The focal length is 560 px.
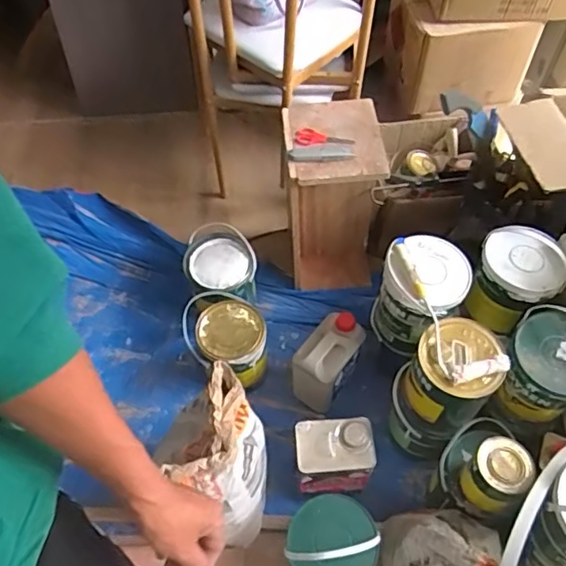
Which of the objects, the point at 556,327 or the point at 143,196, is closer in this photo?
the point at 556,327

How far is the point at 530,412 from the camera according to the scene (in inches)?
44.77

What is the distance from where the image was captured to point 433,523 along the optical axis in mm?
1077

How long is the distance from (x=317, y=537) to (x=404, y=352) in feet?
1.532

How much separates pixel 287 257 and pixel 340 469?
83.9 centimetres

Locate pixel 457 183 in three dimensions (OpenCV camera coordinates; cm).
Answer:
(48.2, -27.3, 151.3)

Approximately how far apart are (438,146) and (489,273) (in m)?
0.737

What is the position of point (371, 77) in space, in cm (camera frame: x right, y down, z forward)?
(32.5, -74.3, 202.8)

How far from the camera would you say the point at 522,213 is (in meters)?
1.366

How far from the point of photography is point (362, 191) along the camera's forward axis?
150.7 cm

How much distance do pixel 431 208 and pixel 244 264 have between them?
1.768 ft

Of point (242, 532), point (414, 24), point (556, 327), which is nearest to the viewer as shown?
point (556, 327)

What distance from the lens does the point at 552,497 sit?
91.0 cm

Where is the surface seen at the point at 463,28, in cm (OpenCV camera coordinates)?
(50.7, -71.3, 155.3)

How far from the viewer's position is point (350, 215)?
1637mm

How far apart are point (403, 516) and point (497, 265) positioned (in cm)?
59.7

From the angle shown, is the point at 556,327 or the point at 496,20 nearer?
the point at 556,327

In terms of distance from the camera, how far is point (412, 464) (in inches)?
56.26

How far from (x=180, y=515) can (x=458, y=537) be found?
0.675m

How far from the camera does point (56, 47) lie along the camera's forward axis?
2.531 m

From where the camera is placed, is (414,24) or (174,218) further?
(174,218)

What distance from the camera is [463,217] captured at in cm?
147.5

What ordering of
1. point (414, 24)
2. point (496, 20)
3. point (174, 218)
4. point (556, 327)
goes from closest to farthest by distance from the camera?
point (556, 327)
point (496, 20)
point (414, 24)
point (174, 218)
